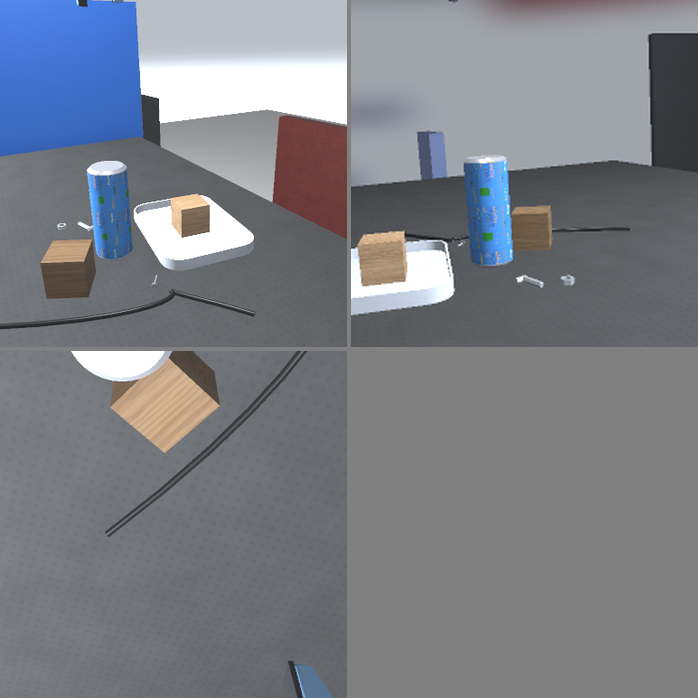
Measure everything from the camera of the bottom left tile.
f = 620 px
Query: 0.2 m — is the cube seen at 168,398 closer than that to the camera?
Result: No
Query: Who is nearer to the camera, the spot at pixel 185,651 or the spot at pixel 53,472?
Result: The spot at pixel 53,472
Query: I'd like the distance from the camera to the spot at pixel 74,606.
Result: 0.590 m
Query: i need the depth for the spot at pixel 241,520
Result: 0.527 m
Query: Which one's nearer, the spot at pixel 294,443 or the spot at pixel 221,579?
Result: The spot at pixel 294,443
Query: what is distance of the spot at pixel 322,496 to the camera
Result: 0.513 m
